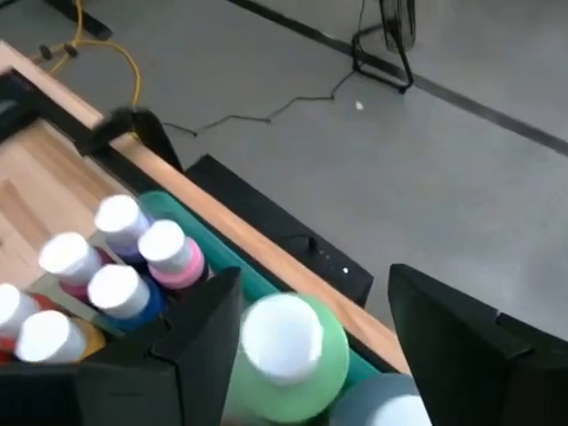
From the camera's view, if the gripper moved a little rightward, would the space between it and the white cap at x=50, y=343 get smaller or larger?

Larger.

If a reach ended at the white cap at x=50, y=343 instead of the green bottle at x=292, y=355, which way must the arm go to fix it, right or left?

Right.

Would the green bottle at x=292, y=355 lead if the white cap at x=50, y=343 and the green bottle at x=292, y=355 got reeled in toward the camera together?

Yes.

